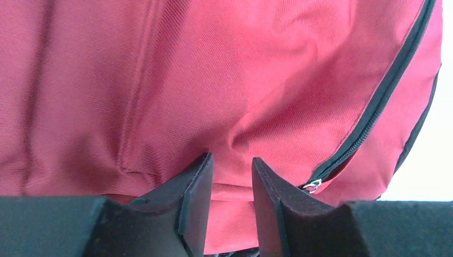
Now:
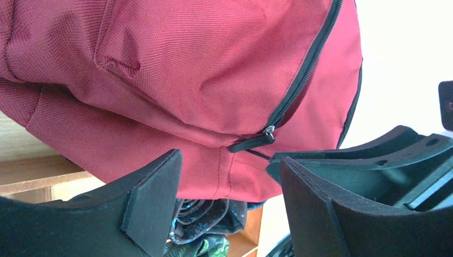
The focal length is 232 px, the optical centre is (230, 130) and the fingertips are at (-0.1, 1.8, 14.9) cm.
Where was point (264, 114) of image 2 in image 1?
[307, 168]
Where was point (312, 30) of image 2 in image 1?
[376, 70]
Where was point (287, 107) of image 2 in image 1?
[336, 161]
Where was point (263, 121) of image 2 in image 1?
[307, 174]
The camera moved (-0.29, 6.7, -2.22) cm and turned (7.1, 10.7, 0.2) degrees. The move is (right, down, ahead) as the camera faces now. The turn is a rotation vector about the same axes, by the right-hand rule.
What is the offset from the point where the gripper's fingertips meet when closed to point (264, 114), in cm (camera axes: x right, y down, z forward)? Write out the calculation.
In image 1: (307, 168)
Lens distortion: small
Without the rotation = (307, 168) rotated by (-7.1, -10.7, -0.2) degrees = (263, 196)
Shift in y = 196 - 114 = 82 px
Pixels from centre = 196 - 130 = 66 px
Depth = (focal length × move down - pixels from centre × move ahead) / shift = (232 × 6.7 - 66 × (-2.22)) / 82 = (1554.4 - (-146.52)) / 82 = 1700.92 / 82 = 20.7 cm
Right of the camera = (x - centre x) × depth / focal length = (264 - 230) × 20.7 / 232 = 3.0 cm
Down from the camera = (y - centre y) × depth / focal length = (114 - 130) × 20.7 / 232 = -1.4 cm
From the fingertips = (right, down, depth) - fingertips = (3.0, -1.4, 20.7) - (-0.1, 1.8, 14.9) = (3.1, -3.2, 5.8) cm
Between the fingers? no
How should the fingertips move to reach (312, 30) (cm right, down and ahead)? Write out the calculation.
In image 1: (376, 70)
Lens distortion: small
Without the rotation = (376, 70) rotated by (-7.1, -10.7, -0.2) degrees = (319, 103)
Shift in y = 103 - 30 = 73 px
Pixels from centre = 103 - 130 = -27 px
Depth = (focal length × move down - pixels from centre × move ahead) / shift = (232 × 6.7 - (-27) × (-2.22)) / 73 = (1554.4 - 59.94) / 73 = 1494.46 / 73 = 20.5 cm
Right of the camera = (x - centre x) × depth / focal length = (312 - 230) × 20.5 / 232 = 7.2 cm
Down from the camera = (y - centre y) × depth / focal length = (30 - 130) × 20.5 / 232 = -8.8 cm
From the fingertips = (right, down, depth) - fingertips = (7.2, -8.8, 20.5) - (-0.1, 1.8, 14.9) = (7.3, -10.6, 5.6) cm
Between the fingers? no
